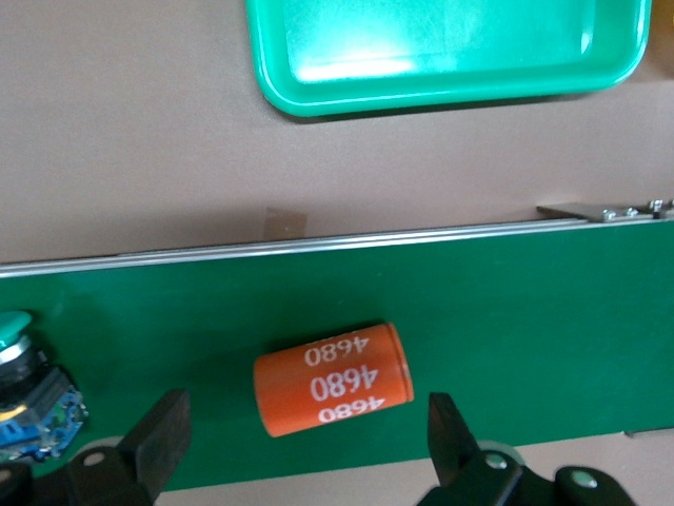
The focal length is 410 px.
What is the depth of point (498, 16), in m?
0.27
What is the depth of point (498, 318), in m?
0.25
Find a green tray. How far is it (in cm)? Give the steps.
Location: (350, 55)
Edges: (253, 57), (640, 57)
Size in the image = 640 - 253 = 387 px
Actual size ≈ 25.0 cm
Depth = focal length × actual size / size in the image = 410 × 25.0 / 387 = 26.5 cm
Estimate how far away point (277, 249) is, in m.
0.23
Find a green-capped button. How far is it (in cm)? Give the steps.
Location: (13, 320)
Edges: (15, 311), (15, 343)
Size in the image = 343 - 311 = 32 px
Actual size ≈ 1.7 cm
Depth = focal length × actual size / size in the image = 410 × 1.7 / 32 = 21.8 cm
